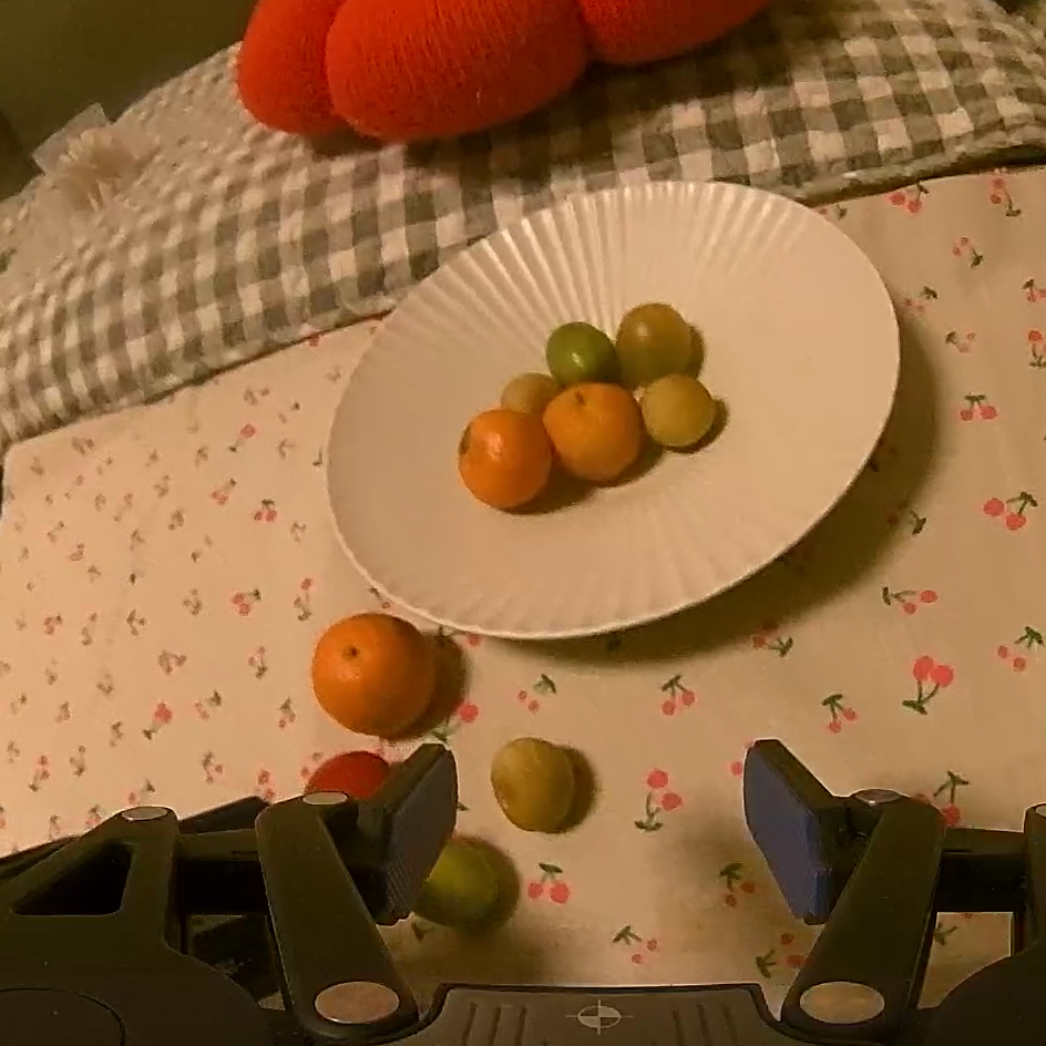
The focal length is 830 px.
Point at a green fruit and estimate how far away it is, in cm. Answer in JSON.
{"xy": [578, 354], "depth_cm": 31.1}
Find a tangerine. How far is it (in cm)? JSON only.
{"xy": [376, 668], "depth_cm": 26.0}
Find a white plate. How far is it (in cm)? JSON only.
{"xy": [795, 318], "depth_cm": 28.9}
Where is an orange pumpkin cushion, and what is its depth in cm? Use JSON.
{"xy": [443, 23], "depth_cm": 30.9}
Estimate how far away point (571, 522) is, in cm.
29.1
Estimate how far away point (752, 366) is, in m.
0.298
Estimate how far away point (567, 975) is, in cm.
21.8
